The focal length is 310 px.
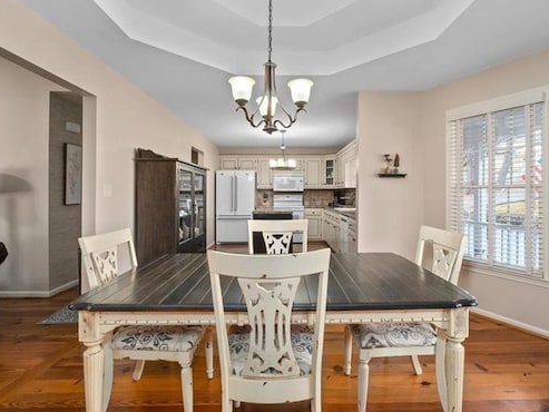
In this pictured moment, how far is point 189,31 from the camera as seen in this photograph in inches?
101

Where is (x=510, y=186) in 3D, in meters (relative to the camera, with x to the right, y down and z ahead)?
(2.14, -0.18, 2.76)

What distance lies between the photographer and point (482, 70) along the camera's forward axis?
2889mm

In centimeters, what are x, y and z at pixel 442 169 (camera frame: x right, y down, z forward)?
(181, -39, 329)

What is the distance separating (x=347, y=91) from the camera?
3.50 m

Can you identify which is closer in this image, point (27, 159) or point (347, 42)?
point (347, 42)

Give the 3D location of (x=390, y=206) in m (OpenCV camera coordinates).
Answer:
(1.34, 0.00, 3.55)

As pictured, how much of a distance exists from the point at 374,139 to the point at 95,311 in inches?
123

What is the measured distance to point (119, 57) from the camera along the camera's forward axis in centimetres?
268

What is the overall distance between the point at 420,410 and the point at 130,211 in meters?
3.01

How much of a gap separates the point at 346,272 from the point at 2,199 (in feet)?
12.7

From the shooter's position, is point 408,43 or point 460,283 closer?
point 408,43

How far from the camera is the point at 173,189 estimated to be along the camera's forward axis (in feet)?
11.1

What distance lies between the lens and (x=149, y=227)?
343 centimetres

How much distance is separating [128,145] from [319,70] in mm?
2078

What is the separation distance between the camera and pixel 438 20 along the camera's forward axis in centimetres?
222

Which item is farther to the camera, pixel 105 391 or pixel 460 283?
pixel 460 283

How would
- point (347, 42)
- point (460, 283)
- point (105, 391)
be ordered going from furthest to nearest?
point (460, 283) > point (347, 42) > point (105, 391)

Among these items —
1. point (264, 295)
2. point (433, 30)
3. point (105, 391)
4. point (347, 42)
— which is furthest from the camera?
point (347, 42)

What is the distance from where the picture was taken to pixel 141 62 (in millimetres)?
2789

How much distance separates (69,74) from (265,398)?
2565 mm

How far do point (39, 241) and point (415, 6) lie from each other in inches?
170

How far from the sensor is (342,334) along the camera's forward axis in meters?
2.68
